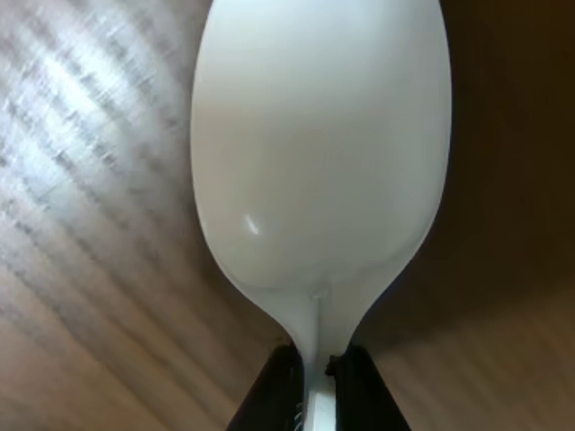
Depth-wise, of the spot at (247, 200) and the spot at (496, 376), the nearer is the spot at (247, 200).
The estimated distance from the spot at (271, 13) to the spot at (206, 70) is 0.5 inches.
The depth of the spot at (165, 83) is 2.9 inches.
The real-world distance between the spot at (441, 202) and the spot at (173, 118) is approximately 1.7 inches.
